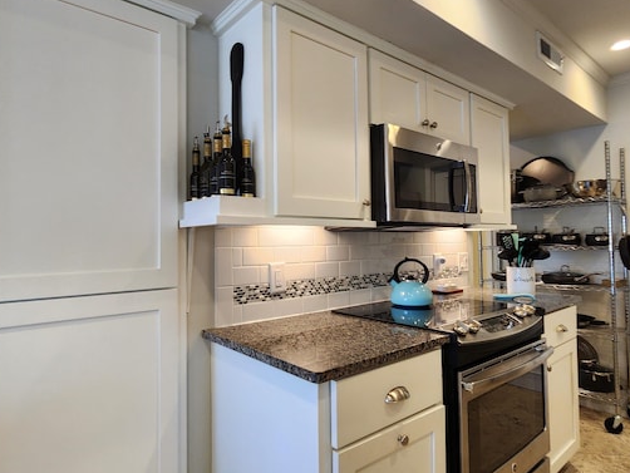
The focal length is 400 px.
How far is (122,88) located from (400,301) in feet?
4.83

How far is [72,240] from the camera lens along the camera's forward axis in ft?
4.04

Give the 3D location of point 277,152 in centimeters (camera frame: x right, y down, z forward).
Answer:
(-13, -29, 139)

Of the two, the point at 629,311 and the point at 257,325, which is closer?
the point at 257,325

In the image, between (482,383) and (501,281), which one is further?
(501,281)

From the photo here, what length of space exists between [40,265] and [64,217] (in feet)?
0.52

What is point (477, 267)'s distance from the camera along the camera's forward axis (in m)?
3.40

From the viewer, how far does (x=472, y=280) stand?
3000 mm

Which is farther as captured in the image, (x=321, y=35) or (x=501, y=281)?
(x=501, y=281)

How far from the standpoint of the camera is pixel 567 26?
7.53ft

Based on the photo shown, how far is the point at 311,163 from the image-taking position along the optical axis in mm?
1504

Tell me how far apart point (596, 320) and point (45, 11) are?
3.74m

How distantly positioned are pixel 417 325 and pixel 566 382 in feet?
4.10

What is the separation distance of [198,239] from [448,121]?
4.69 feet

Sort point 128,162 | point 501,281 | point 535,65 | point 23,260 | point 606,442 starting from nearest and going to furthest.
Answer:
point 23,260 < point 128,162 < point 535,65 < point 606,442 < point 501,281

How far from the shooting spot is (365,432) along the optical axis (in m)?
1.16

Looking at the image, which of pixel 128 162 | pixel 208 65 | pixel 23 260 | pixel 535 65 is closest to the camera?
pixel 23 260

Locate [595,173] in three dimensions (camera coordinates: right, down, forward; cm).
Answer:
(216, -49, 317)

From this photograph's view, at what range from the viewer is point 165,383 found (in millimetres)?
1398

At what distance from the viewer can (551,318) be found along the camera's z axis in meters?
2.09

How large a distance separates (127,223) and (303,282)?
2.65ft

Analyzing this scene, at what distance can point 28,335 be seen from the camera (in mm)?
1151

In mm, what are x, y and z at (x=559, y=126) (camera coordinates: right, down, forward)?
(1875, -852, 3147)
